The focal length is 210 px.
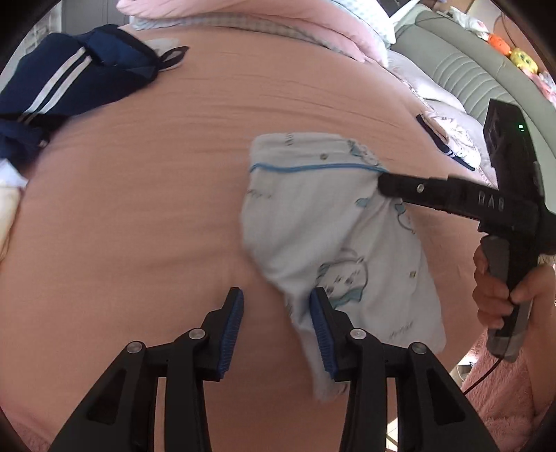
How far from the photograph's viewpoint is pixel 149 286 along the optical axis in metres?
0.109

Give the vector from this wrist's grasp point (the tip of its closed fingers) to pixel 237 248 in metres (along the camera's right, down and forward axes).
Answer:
(-0.024, -0.027, 0.004)

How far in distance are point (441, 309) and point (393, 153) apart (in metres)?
0.206

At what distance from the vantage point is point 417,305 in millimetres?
122

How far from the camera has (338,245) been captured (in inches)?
4.63

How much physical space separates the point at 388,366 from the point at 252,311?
0.264 ft

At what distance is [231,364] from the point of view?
0.335 ft

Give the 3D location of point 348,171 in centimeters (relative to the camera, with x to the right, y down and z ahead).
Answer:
(5.0, -4.4, 13.3)

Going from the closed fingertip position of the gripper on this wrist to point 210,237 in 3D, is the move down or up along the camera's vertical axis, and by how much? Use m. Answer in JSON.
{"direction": "up", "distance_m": 0.034}

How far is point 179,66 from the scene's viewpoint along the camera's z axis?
0.778ft

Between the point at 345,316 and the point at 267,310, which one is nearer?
the point at 345,316

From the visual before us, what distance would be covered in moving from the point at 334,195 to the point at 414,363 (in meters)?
0.102

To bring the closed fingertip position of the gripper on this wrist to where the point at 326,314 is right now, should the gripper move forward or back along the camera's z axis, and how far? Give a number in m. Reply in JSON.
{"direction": "back", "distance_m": 0.041}

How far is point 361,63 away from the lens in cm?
50.0

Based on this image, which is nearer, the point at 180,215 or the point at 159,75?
the point at 180,215

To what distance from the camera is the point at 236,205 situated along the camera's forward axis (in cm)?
14.8

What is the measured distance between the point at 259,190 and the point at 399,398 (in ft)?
0.413

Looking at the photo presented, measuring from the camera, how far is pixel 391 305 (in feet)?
0.381

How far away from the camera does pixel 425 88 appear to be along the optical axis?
1.717 ft

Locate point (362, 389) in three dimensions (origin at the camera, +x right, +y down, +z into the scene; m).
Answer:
(0.026, 0.045, 0.047)

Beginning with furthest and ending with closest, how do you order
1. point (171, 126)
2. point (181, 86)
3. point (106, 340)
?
point (181, 86) → point (171, 126) → point (106, 340)

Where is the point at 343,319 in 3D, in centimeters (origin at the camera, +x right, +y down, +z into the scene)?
(3.0, 3.7, 8.6)

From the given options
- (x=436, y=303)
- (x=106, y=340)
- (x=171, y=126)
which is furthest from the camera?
(x=171, y=126)

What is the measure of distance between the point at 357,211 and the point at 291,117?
0.154m

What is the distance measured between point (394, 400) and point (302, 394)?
8.2 centimetres

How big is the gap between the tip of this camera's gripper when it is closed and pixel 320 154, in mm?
96

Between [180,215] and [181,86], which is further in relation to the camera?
[181,86]
